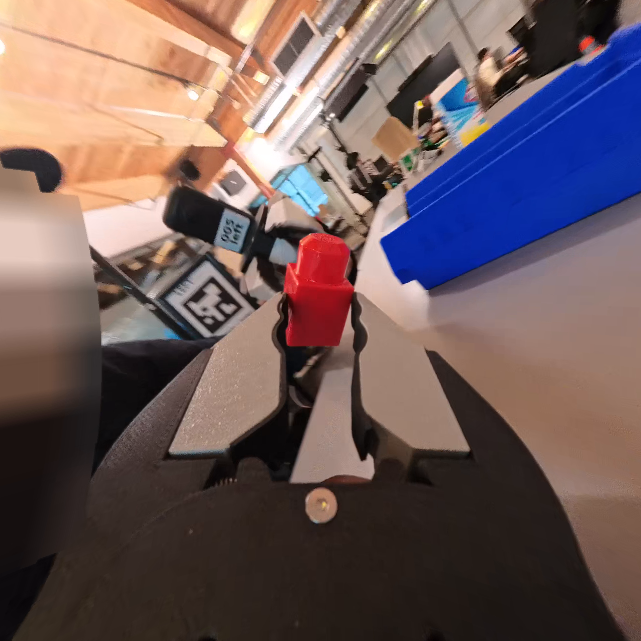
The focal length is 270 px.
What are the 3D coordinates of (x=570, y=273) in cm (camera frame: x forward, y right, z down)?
(22.9, 21.3, -4.0)

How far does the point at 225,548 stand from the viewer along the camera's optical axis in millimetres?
44

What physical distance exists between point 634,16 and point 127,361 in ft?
16.451

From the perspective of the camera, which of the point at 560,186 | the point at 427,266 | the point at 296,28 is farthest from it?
the point at 296,28

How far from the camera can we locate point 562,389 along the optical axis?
0.166m

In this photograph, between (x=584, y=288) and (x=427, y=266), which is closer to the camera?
(x=584, y=288)

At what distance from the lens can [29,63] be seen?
2216 millimetres

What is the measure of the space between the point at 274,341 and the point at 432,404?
0.056 meters

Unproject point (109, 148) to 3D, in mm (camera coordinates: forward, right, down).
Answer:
(3387, -2659, -2172)

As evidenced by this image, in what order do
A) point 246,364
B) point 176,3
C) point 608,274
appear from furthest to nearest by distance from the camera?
point 176,3 → point 608,274 → point 246,364

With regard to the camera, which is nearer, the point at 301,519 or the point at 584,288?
the point at 301,519

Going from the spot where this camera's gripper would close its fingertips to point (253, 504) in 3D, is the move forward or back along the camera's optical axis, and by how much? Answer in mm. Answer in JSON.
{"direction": "back", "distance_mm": 103}

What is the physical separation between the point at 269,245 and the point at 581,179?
0.968 feet

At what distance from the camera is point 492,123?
100.5cm

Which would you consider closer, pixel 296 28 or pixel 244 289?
pixel 244 289

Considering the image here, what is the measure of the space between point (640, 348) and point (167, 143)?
499.0 cm

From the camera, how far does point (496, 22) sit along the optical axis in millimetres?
4807

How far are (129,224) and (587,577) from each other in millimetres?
5221

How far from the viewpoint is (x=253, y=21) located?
3442mm

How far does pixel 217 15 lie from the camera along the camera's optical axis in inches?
120.41

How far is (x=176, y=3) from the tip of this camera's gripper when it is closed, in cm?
427.0

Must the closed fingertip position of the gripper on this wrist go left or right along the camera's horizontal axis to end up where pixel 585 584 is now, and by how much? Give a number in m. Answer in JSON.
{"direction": "right", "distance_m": 0.043}

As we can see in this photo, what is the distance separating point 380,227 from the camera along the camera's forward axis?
1.015 meters

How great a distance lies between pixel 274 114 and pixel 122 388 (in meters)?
5.236

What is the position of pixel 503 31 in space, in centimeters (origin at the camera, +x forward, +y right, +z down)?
(472.6, 321.2, -508.3)

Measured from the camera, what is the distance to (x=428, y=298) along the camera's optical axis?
0.363 metres

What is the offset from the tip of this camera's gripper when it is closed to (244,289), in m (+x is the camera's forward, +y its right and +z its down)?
(0.107, -0.073, -0.016)
